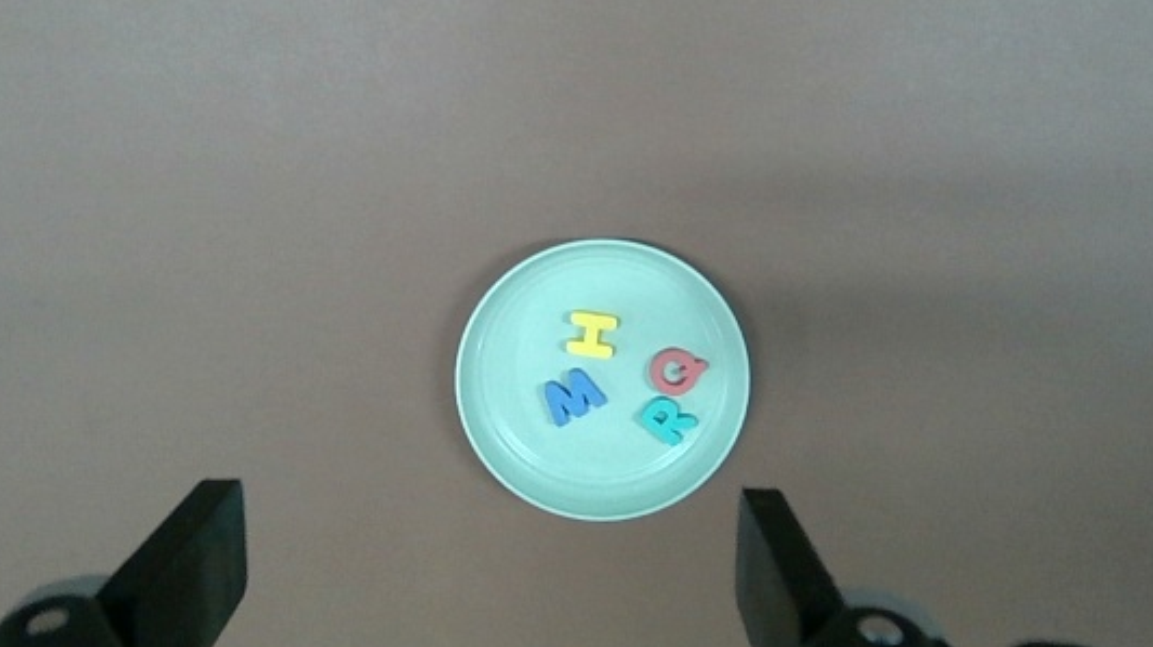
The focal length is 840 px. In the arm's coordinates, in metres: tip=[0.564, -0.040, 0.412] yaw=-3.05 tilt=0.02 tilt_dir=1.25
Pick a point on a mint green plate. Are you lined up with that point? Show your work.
Mint green plate: pixel (598, 464)
Going straight down, the gripper lands at: (536, 238)
Gap right in the image ≈ 0.041 m
Gap up in the image ≈ -0.163 m
Image right, in the arm's axes = (cos(yaw), sin(yaw)) = (cos(-3.05), sin(-3.05)) = (-0.996, -0.091)
Image up, in the arm's axes = (-sin(yaw), cos(yaw)) = (0.091, -0.996)
Move = gap right × image right + gap up × image up = 0.041 × (-0.996, -0.091) + (-0.163) × (0.091, -0.996) = (-0.056, 0.159) m
Goal = tip + move = (0.564, -0.040) + (-0.056, 0.159) = (0.508, 0.119) m
Distance to move = √((-0.056)² + 0.159²) = 0.169 m
Lined up (within 0.02 m)? 0.169 ≥ 0.02, so no
